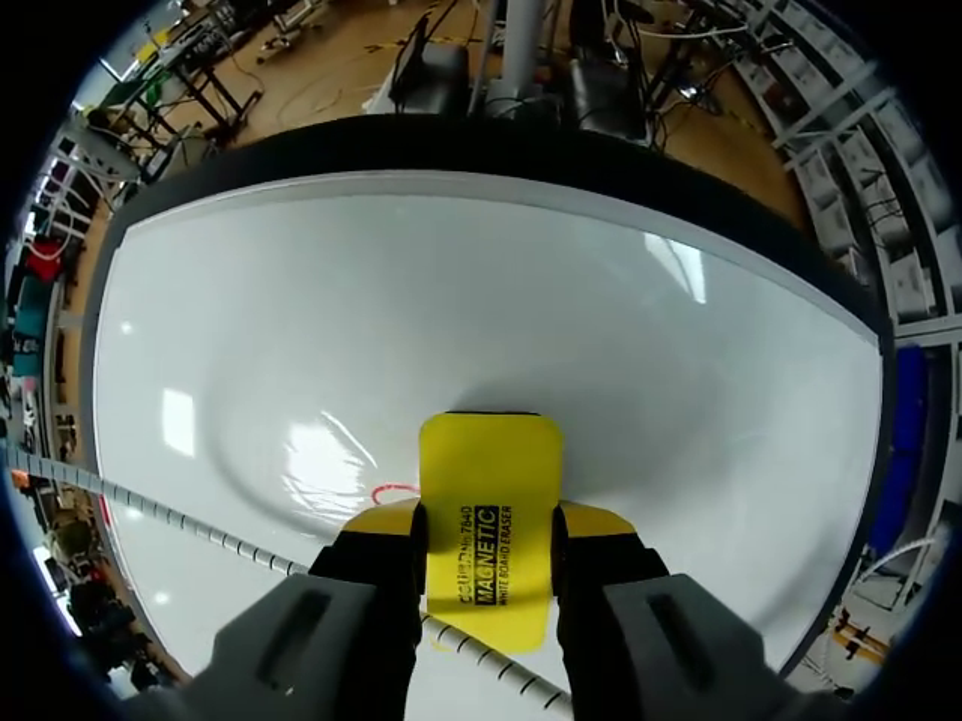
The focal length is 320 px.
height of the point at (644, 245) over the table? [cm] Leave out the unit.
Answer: 0.0
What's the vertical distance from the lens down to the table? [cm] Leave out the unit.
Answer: 13.3
